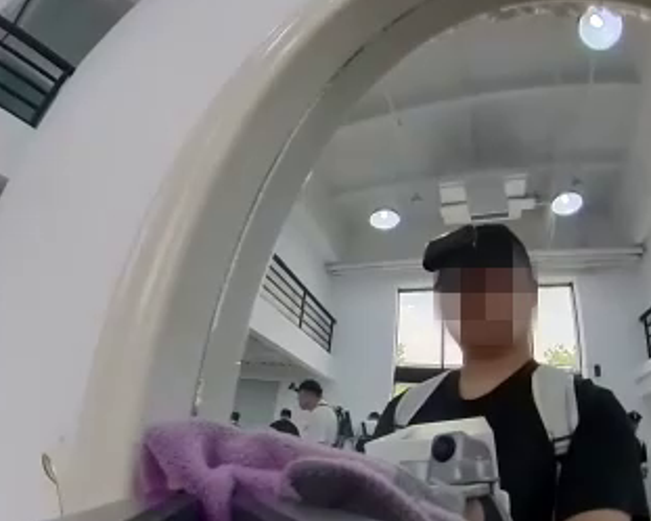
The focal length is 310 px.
The image puts the purple cloth at x=239, y=476 at a depth of 83 mm.
In this photo, of pixel x=130, y=411 and pixel x=235, y=344, the more distant one is pixel x=235, y=344.
The depth of pixel x=5, y=130 is 1376 mm.
Of pixel x=254, y=88 and pixel x=333, y=252, the camera is farther from pixel x=333, y=252.
Between pixel x=386, y=275 and pixel x=204, y=517, the one that comes first in depth is pixel x=204, y=517.
